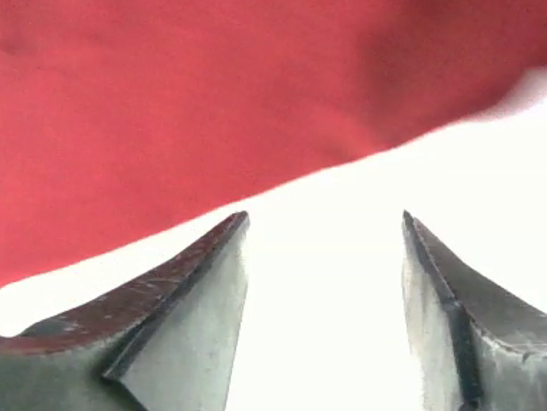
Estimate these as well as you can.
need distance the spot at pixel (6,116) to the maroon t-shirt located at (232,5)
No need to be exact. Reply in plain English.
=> The 3D distance between the spot at pixel (6,116) and the maroon t-shirt located at (232,5) comes to 159mm.
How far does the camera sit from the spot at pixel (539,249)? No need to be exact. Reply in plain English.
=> The camera sees the spot at pixel (539,249) at a depth of 176mm.
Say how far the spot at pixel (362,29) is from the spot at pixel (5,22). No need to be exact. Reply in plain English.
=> The spot at pixel (362,29) and the spot at pixel (5,22) sit about 180mm from each other.
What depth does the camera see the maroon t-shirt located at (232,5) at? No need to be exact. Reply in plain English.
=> Along the camera's viewing axis, the maroon t-shirt located at (232,5) is 193mm out.
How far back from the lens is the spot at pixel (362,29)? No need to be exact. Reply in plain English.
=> The range from the camera to the spot at pixel (362,29) is 171mm.
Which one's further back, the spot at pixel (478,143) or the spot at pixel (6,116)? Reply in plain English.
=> Measured from the camera, the farther of the spot at pixel (478,143) and the spot at pixel (6,116) is the spot at pixel (6,116).
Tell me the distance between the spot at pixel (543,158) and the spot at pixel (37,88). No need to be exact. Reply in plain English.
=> Going straight from the spot at pixel (543,158) to the spot at pixel (37,88) covers 225mm.
